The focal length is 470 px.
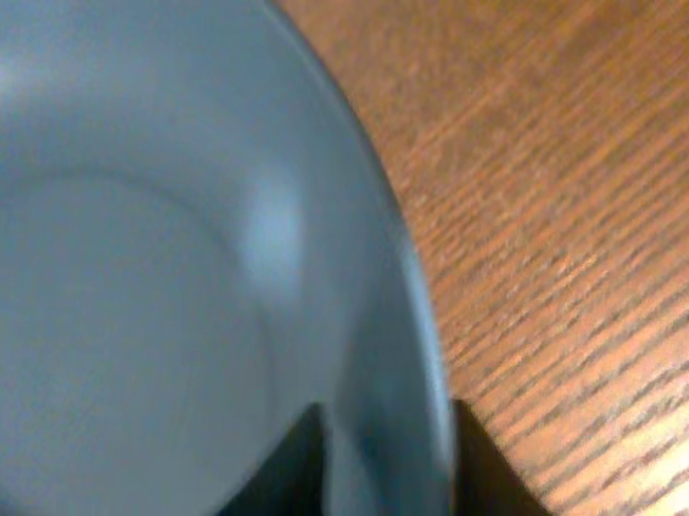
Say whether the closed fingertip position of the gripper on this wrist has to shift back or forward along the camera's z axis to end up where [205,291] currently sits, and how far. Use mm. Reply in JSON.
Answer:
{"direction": "forward", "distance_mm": 24}

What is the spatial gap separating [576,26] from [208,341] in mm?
115

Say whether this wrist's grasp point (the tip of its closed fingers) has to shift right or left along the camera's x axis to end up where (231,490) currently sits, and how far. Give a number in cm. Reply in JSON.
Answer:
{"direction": "left", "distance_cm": 3.3}

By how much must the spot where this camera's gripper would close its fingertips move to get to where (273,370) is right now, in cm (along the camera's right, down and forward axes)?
(-2.3, -0.8, 1.7)

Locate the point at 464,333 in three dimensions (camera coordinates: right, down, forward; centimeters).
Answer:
(2.7, 1.7, 10.3)

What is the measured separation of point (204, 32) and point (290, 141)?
0.107 ft

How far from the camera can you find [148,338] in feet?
0.40

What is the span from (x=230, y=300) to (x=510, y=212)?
7.0 centimetres

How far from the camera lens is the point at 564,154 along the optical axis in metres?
0.10

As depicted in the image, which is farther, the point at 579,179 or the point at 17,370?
the point at 17,370

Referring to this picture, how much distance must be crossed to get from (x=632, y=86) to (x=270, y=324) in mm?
98

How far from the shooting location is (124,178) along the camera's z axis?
0.13 metres

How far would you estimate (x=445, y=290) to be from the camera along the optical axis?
0.10m

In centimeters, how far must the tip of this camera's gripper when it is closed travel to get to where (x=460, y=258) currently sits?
4.1

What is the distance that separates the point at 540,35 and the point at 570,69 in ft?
0.04

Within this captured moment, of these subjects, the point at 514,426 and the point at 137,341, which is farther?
the point at 137,341

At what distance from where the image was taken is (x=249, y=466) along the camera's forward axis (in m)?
0.11

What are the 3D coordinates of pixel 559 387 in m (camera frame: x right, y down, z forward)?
(0.046, 0.028, 0.097)

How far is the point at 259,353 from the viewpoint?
11.3cm

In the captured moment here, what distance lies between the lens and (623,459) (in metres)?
0.09

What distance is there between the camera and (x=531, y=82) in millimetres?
104

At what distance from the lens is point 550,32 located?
0.10 metres

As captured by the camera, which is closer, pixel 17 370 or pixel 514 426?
pixel 514 426

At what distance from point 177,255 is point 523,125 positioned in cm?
9.0

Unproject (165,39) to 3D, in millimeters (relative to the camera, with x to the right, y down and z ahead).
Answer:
(-43, -53, 115)
